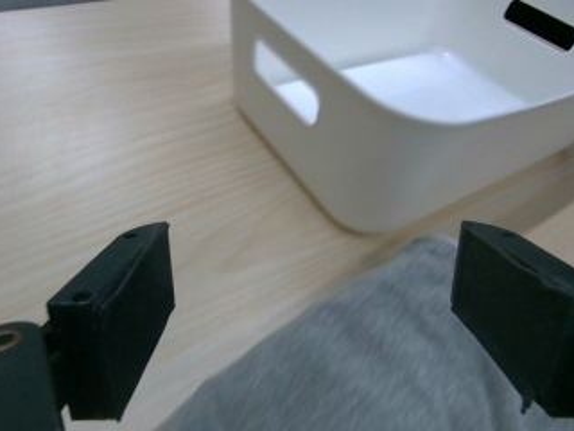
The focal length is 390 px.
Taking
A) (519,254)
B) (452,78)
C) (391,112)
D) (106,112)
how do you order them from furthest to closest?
(452,78)
(106,112)
(391,112)
(519,254)

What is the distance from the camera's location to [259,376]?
161 millimetres

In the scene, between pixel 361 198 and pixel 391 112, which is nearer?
pixel 391 112

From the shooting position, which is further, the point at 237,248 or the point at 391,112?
the point at 237,248

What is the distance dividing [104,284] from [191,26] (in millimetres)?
390

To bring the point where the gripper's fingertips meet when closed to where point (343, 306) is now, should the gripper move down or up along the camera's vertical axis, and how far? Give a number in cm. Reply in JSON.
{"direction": "down", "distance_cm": 3.5}

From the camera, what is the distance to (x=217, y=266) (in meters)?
0.22

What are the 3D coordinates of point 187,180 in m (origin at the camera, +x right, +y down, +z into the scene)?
(-0.065, -0.023, 0.253)

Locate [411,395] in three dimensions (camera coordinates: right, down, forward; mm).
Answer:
(52, 75, 162)

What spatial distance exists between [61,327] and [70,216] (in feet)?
0.60

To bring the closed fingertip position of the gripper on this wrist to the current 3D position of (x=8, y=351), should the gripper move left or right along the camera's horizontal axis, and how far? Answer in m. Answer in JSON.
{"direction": "left", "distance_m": 0.051}

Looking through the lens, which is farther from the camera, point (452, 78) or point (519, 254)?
point (452, 78)

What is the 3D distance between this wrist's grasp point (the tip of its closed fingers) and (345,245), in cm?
12.9

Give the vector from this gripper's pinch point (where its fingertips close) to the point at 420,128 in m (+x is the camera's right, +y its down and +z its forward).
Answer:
(0.050, -0.046, 0.058)

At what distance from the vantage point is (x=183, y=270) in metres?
0.21

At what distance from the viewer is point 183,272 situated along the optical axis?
0.21m

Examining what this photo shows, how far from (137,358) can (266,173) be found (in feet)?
0.66

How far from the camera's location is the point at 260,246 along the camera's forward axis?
0.23 m

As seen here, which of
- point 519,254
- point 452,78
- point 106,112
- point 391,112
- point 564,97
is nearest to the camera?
point 519,254

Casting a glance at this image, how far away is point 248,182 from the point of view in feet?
0.86

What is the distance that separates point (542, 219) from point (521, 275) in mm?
247

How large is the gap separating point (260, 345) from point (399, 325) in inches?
2.49

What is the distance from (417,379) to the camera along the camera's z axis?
166mm

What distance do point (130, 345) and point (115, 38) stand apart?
36.5 centimetres

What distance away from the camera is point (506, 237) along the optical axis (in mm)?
87

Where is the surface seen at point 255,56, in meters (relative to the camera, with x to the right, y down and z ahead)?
(-0.021, -0.106, 0.260)

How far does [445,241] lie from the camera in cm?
19.9
